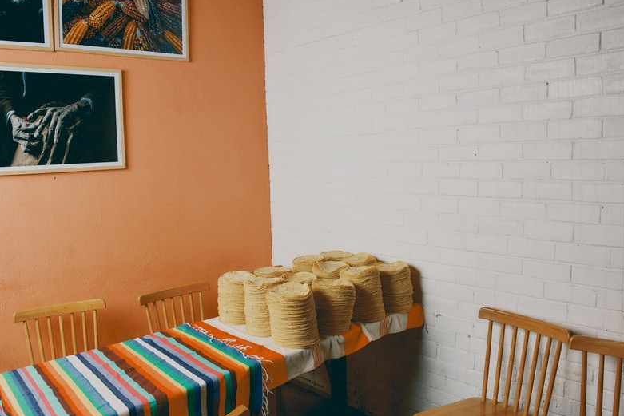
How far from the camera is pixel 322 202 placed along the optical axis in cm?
355

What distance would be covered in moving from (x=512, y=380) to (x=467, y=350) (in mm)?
269

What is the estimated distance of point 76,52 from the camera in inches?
116

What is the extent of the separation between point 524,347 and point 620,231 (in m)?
0.70

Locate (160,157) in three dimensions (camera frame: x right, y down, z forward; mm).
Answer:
(-1012, -335, 3337)

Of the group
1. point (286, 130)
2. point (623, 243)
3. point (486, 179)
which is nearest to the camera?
point (623, 243)

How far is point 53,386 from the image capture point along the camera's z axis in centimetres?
205

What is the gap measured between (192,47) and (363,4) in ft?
3.90

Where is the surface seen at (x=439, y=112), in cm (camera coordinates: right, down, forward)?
(70, -53, 282)

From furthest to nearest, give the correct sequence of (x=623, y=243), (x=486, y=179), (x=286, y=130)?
(x=286, y=130) → (x=486, y=179) → (x=623, y=243)

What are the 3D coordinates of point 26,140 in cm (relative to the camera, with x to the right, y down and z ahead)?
(-162, -38, 281)

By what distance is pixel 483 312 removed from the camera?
2626mm

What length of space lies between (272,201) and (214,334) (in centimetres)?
155

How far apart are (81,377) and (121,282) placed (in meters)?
1.14

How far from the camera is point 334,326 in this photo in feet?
8.49

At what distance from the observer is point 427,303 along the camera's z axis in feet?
9.82

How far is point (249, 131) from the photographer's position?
381cm

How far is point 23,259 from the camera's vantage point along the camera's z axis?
286 cm

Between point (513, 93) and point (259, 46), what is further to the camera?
point (259, 46)

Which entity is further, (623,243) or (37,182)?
(37,182)

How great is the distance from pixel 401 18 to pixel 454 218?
119 centimetres

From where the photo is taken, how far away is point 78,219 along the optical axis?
304cm

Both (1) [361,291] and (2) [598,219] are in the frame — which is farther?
(1) [361,291]
